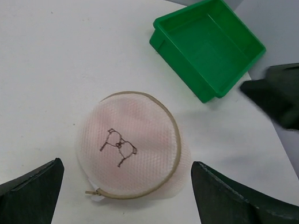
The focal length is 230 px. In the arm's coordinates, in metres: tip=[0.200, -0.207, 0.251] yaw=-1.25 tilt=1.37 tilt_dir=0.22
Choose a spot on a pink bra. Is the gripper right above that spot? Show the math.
Pink bra: at (151, 128)
Going straight down, the gripper lands at: (60, 213)
Error right in the picture ≈ 0.081 m
Error up in the picture ≈ 0.102 m
Picture right, in the arm's axes = (cos(yaw), sin(yaw)) = (cos(-1.25), sin(-1.25)) = (0.315, -0.949)
Picture up, in the arm's axes = (-sin(yaw), cos(yaw)) = (0.949, 0.315)
Move = error right × picture right + error up × picture up = 0.081 × (0.315, -0.949) + 0.102 × (0.949, 0.315) = (0.122, -0.045) m
Goal = tip + move = (0.200, -0.207) + (0.122, -0.045) = (0.322, -0.252) m
Length of the move = √(0.122² + (-0.045)²) = 0.130 m
Lined up (within 0.02 m)? 0.130 ≥ 0.02, so no
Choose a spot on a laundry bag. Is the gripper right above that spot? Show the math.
Laundry bag: at (128, 145)
Going straight down, the gripper lands at: (60, 213)
Error right in the picture ≈ 0.060 m
Error up in the picture ≈ 0.083 m
Picture right, in the arm's axes = (cos(yaw), sin(yaw)) = (cos(-1.25), sin(-1.25)) = (0.315, -0.949)
Picture up, in the arm's axes = (-sin(yaw), cos(yaw)) = (0.949, 0.315)
Move = error right × picture right + error up × picture up = 0.060 × (0.315, -0.949) + 0.083 × (0.949, 0.315) = (0.098, -0.031) m
Goal = tip + move = (0.200, -0.207) + (0.098, -0.031) = (0.298, -0.238) m
Length of the move = √(0.098² + (-0.031)²) = 0.103 m
Lined up (within 0.02 m)? 0.103 ≥ 0.02, so no
